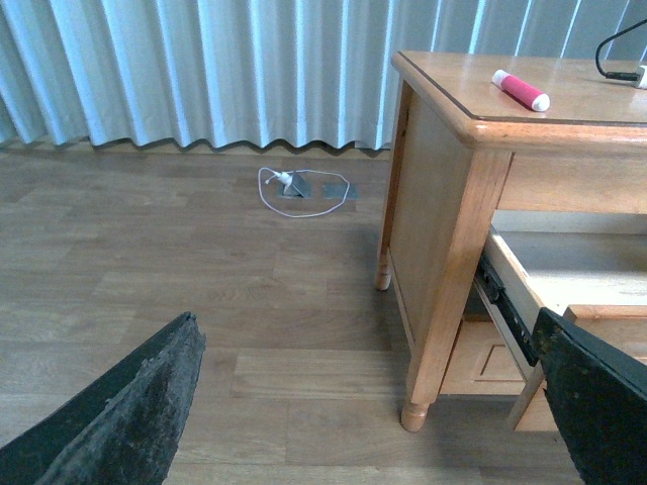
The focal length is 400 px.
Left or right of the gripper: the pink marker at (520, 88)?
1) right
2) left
1)
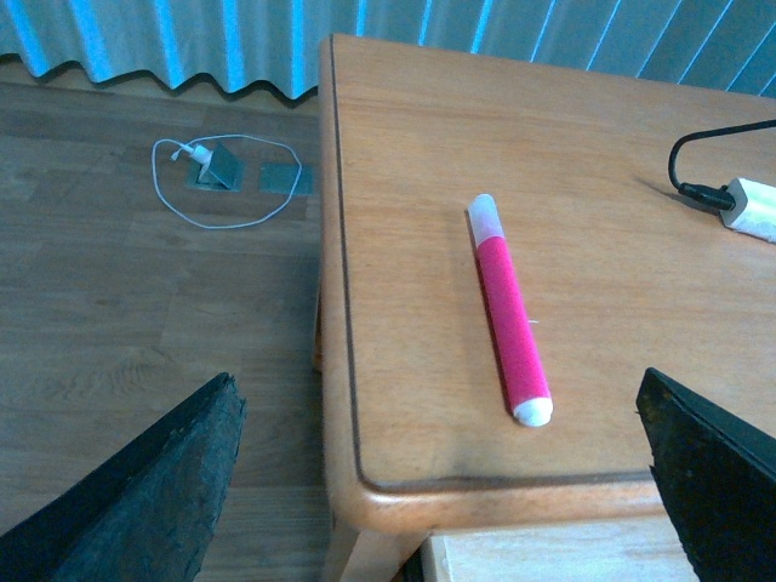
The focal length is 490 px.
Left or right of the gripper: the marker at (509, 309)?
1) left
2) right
2)
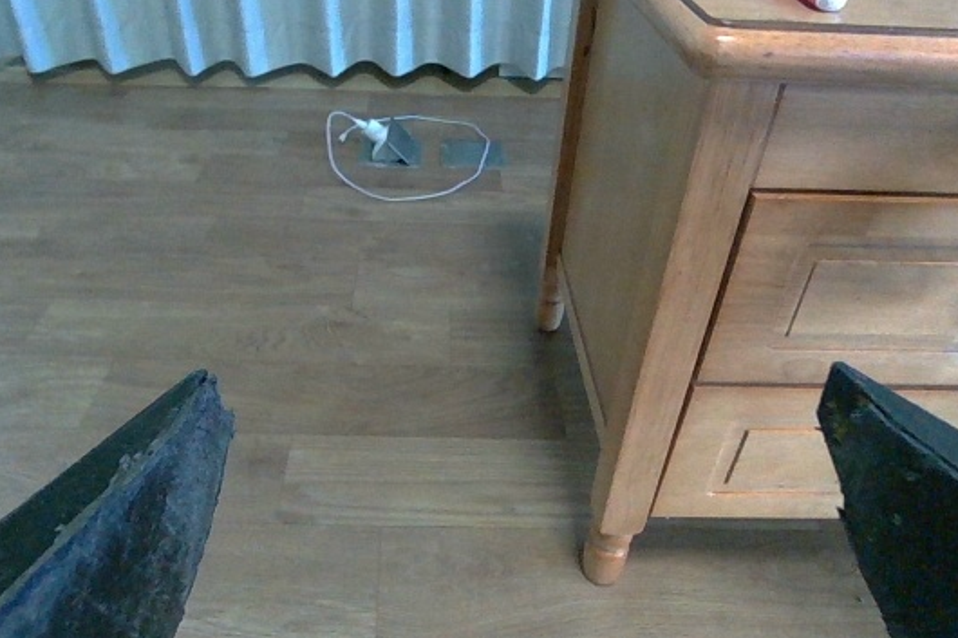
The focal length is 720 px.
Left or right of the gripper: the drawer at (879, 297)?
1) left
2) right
2)
